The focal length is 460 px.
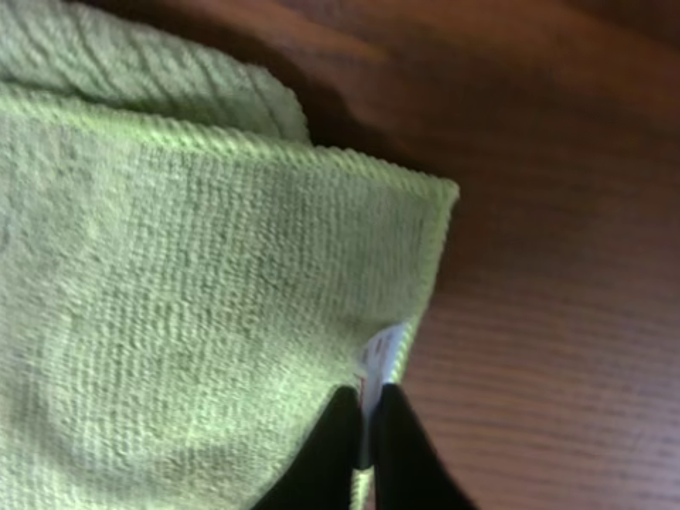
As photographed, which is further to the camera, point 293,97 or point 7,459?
point 7,459

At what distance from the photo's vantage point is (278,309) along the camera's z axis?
0.372ft

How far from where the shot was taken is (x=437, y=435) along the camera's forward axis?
13.2cm

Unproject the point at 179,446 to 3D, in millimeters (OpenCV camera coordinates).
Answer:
(-43, 51, 125)

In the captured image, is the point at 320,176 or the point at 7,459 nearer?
the point at 320,176

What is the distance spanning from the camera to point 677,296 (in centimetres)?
11.7

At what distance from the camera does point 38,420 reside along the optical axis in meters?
0.124

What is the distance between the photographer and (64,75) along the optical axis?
10.3 cm

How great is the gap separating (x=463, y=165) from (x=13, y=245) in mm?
109

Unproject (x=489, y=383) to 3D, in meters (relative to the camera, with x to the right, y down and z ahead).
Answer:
(0.042, 0.036, 0.126)

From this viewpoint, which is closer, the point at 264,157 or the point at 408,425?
the point at 408,425

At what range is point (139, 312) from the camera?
0.114 m

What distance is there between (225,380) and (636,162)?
0.115m

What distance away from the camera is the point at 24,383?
121mm

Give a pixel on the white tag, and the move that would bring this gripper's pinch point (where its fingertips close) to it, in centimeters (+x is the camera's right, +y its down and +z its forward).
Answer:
[386, 352], offset (0.7, -0.9, 2.4)

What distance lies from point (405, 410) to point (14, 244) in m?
0.099

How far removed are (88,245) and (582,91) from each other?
0.121m

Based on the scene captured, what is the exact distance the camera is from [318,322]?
114mm
